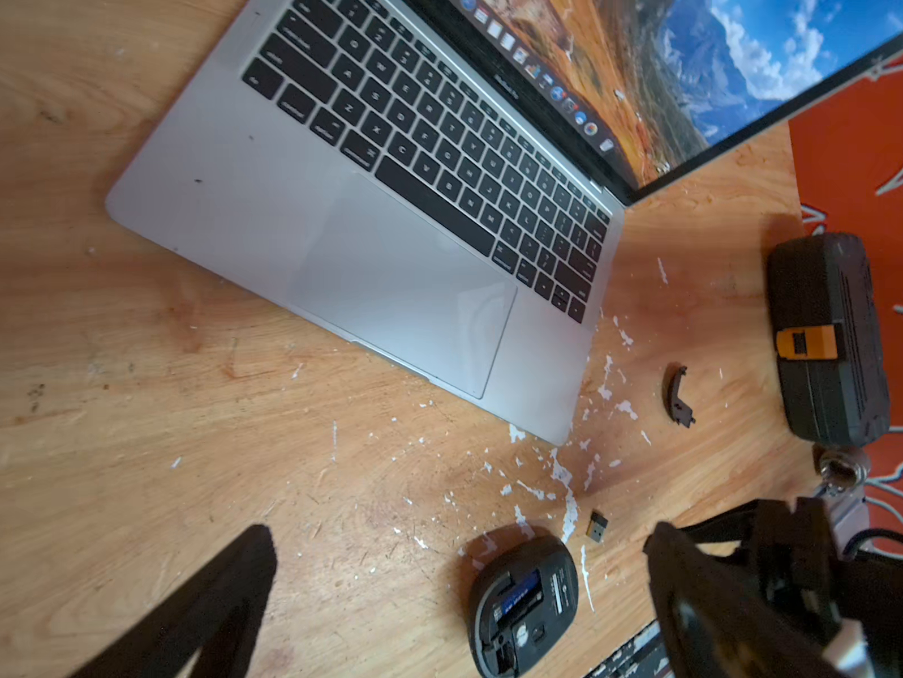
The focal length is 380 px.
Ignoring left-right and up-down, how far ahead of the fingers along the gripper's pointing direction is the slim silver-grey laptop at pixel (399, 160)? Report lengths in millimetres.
The slim silver-grey laptop at pixel (399, 160) is 202 mm ahead.

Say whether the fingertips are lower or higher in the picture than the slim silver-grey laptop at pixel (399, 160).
In the picture, the fingertips appear lower than the slim silver-grey laptop at pixel (399, 160).

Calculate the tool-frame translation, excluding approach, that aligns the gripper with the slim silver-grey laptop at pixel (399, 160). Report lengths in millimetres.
The alignment correction needed for the slim silver-grey laptop at pixel (399, 160) in the tool frame is 36 mm left and 67 mm up.

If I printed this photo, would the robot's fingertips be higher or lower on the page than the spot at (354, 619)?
The robot's fingertips are higher in the photo.

